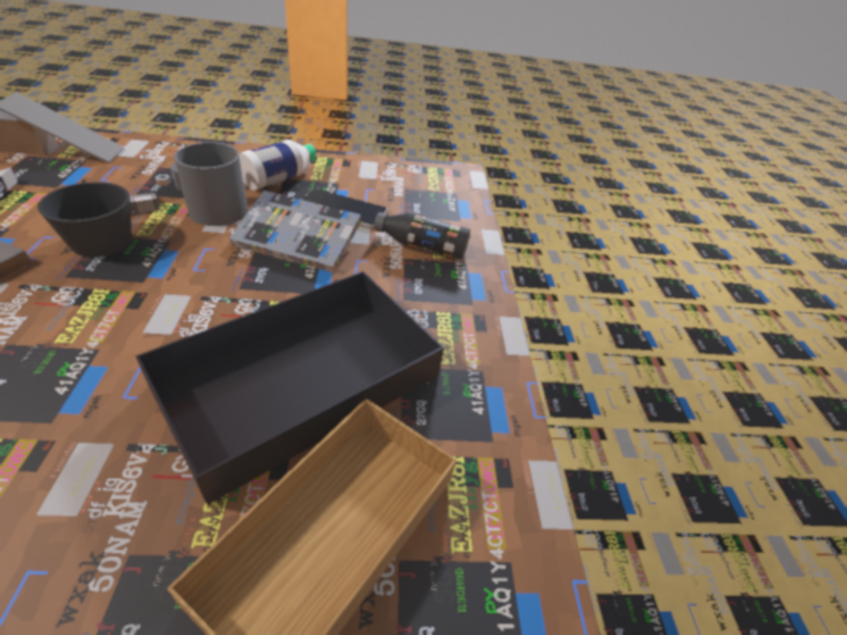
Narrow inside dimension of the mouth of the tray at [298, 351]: 15.9 centimeters
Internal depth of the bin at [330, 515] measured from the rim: 3.7 centimeters
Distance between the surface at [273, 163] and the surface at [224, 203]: 13.6 centimeters
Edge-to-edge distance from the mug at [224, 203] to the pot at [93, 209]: 7.2 centimeters
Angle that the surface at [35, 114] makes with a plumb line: 61 deg
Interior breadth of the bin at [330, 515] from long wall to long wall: 10.6 centimeters
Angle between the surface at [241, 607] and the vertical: 90 deg
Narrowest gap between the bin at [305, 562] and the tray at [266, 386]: 0.5 centimeters
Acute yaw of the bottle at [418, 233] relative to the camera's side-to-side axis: 17 deg
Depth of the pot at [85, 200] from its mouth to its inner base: 6.4 centimeters
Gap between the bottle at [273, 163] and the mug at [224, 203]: 3.1 centimeters
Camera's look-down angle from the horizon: 42 deg
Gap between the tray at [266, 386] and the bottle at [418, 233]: 13.2 centimeters
